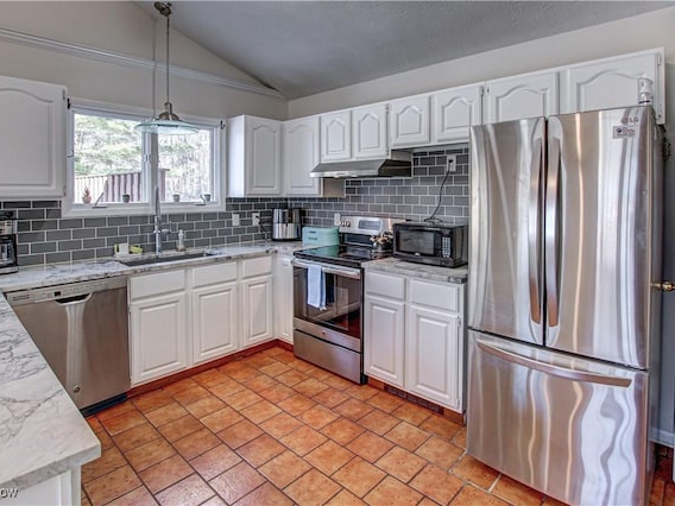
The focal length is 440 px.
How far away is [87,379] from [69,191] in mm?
1341

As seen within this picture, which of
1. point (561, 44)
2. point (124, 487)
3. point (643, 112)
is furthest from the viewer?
point (561, 44)

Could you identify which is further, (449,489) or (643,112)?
(449,489)

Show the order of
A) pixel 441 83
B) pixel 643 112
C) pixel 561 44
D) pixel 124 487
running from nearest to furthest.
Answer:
pixel 643 112, pixel 124 487, pixel 561 44, pixel 441 83

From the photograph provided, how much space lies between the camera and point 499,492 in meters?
2.13

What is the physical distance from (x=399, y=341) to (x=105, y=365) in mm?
1945

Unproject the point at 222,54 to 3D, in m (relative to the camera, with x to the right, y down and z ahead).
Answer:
(-1.02, -1.77, 3.91)

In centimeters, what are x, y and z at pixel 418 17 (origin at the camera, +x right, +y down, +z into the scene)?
(53, -154, 289)

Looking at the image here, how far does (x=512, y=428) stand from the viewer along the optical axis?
216cm

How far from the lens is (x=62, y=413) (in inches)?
39.7

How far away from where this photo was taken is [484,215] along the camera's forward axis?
2206mm

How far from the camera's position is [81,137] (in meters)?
3.25

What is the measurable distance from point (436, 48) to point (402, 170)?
2.94 feet

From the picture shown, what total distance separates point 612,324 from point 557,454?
2.13ft

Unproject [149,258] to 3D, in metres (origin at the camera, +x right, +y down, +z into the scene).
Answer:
(-1.48, 0.04, 3.45)

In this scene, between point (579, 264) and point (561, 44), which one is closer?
point (579, 264)

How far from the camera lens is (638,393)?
71.6 inches

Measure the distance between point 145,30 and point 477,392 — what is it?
355 centimetres

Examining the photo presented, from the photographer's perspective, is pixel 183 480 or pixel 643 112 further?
pixel 183 480

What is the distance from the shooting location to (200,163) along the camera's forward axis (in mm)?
4042

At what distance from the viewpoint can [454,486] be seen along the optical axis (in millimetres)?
2168

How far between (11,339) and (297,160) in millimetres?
2945

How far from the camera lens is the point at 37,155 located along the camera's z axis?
2.68 meters
